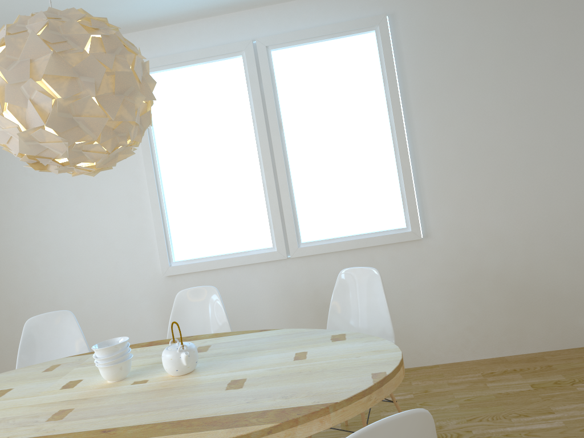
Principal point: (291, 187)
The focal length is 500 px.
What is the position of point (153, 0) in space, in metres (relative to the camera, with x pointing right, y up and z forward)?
(-0.88, 1.18, 3.19)

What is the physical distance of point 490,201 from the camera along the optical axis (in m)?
3.49

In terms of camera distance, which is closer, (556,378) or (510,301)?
(556,378)

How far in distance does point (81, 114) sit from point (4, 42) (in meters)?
0.36

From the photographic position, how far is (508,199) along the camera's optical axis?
3.48 meters

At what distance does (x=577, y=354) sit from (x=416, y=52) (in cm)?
230

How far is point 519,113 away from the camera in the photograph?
11.3 ft

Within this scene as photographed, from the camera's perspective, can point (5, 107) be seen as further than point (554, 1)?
No

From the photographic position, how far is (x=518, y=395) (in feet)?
9.62

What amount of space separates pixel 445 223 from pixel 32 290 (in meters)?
3.11

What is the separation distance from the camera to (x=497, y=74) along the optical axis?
11.4 ft

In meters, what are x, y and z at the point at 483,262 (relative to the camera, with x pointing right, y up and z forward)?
(1.33, -0.52, 3.51)

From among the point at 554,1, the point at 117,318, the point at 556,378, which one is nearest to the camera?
the point at 556,378

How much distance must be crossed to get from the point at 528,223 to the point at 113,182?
9.78 ft

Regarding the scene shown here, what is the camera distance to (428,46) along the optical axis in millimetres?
3508

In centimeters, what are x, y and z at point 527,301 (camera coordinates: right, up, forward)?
(163, -79, 348)

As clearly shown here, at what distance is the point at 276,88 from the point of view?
3586 millimetres

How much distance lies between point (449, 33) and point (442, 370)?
7.60 ft

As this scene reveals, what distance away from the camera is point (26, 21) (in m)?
1.77

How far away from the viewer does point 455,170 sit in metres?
3.51

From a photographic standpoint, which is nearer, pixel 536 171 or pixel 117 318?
pixel 536 171

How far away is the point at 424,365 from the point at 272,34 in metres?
2.59

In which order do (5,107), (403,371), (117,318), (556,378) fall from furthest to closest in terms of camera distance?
1. (117,318)
2. (556,378)
3. (403,371)
4. (5,107)
